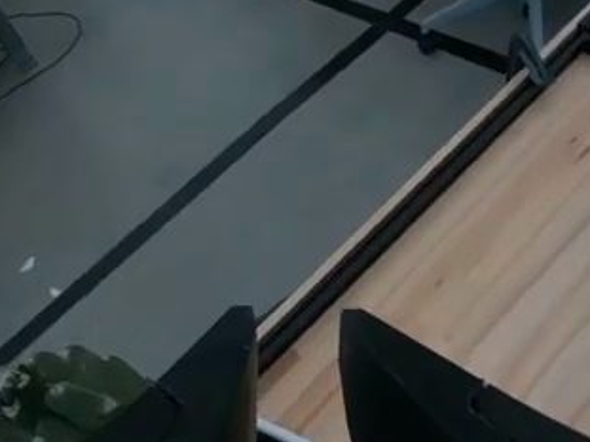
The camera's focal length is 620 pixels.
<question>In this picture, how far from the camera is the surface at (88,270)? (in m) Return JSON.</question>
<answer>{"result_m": 1.79}</answer>
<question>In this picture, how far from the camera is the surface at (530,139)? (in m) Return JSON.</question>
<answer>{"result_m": 0.70}</answer>
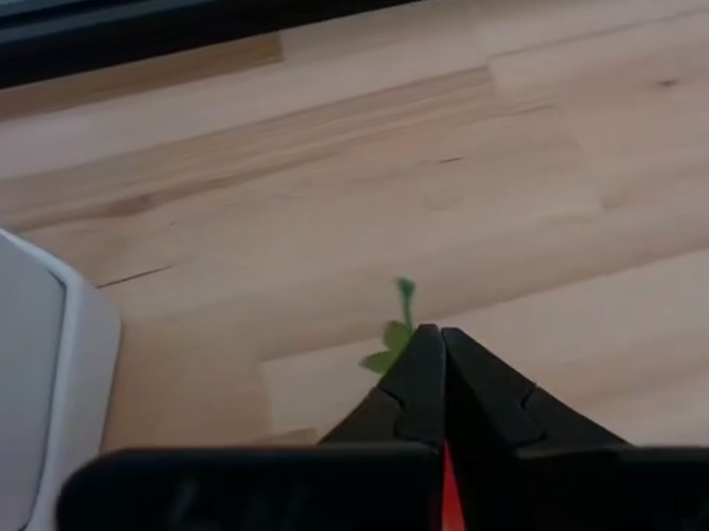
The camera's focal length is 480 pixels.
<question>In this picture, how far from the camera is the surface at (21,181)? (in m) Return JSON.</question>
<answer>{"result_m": 0.19}</answer>
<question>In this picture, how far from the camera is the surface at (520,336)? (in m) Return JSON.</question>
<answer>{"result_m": 0.15}</answer>
